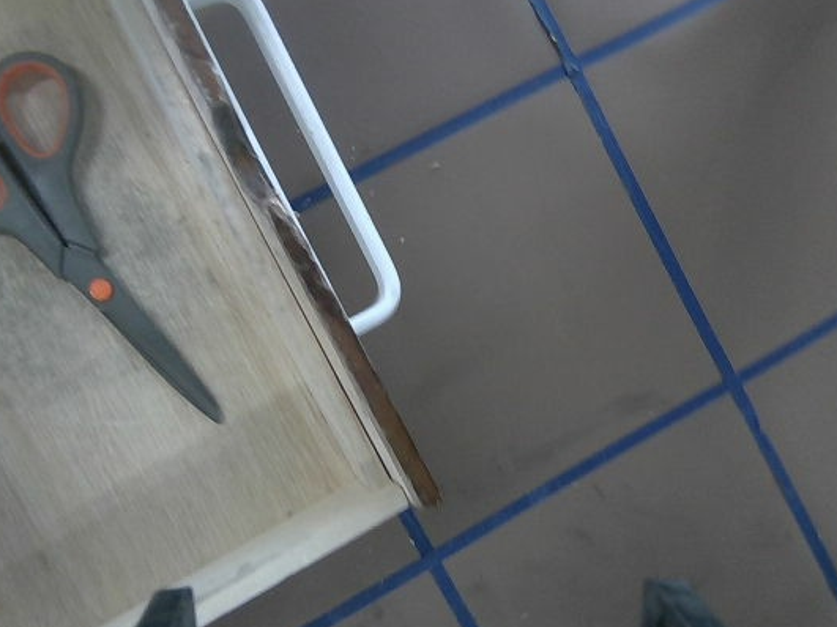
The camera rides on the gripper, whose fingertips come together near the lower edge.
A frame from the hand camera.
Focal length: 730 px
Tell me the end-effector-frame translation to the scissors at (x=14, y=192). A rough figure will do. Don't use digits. Sixteen centimetres to the left, ten centimetres up, sixteen centimetres forward
